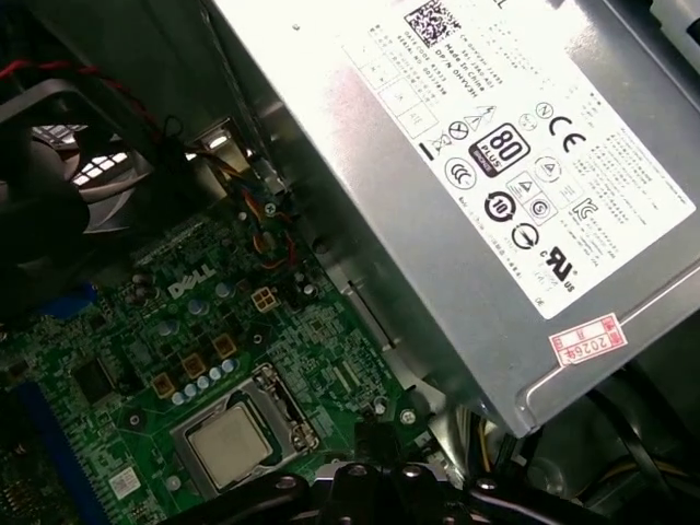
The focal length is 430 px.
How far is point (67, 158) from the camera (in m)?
0.153
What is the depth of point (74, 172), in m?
0.137
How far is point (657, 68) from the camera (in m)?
0.099
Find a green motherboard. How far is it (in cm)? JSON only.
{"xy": [217, 365], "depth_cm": 22.6}
